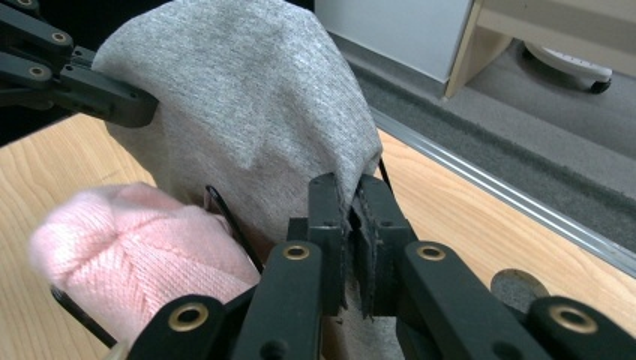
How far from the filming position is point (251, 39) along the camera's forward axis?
118mm

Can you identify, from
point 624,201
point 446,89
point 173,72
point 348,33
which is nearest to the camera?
point 173,72

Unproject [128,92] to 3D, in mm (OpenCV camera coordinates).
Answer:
(-91, -42, 156)

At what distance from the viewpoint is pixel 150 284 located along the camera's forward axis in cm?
10.1

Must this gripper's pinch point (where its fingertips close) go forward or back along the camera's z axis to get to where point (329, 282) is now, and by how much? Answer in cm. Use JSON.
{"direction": "back", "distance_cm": 3.5}

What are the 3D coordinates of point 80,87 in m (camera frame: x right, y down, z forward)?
(-0.108, -0.042, 0.148)

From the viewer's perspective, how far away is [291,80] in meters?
0.106

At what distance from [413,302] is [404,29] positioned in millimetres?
1461

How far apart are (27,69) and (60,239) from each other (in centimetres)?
8.7

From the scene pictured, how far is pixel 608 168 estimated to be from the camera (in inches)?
43.77

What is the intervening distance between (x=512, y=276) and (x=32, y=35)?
375 mm

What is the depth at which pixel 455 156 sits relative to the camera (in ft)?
3.845

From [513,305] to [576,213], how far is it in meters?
0.963

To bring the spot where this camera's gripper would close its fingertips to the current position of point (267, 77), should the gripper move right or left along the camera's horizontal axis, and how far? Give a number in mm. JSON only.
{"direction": "left", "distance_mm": 26}

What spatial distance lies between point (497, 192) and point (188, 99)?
1.128 metres

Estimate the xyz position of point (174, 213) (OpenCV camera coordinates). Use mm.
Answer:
(-57, 14, 130)

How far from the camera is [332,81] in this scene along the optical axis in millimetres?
109

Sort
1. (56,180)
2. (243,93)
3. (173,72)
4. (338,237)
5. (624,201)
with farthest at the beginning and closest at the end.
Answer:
(624,201) → (56,180) → (173,72) → (243,93) → (338,237)

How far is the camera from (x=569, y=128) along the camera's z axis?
1242 millimetres

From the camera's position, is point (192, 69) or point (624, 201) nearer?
point (192, 69)

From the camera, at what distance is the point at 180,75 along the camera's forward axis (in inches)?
5.60

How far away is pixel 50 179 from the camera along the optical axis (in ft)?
1.255

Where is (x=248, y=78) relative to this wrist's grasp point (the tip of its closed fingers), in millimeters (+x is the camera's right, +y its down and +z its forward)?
(-34, -44, 8)

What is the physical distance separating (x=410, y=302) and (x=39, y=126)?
67.06 inches

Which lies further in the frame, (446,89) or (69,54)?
(446,89)

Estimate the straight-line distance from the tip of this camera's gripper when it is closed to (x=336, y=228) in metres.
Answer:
0.036

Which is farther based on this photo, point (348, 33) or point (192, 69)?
point (348, 33)
